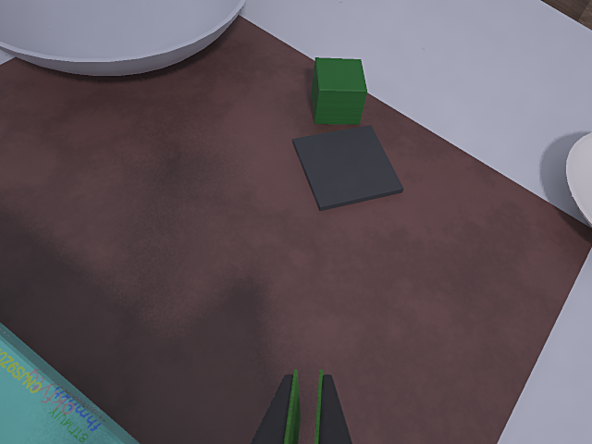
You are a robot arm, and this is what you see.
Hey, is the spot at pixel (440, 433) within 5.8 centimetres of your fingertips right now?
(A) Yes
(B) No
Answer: B
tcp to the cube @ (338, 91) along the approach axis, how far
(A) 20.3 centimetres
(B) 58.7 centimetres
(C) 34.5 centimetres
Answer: A
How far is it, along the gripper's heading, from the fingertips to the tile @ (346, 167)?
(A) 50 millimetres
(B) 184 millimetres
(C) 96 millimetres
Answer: B
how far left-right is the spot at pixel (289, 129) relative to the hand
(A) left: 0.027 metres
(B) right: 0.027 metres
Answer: A
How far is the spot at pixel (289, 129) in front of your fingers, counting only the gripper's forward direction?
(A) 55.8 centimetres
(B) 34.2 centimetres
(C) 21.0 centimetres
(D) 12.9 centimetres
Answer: C
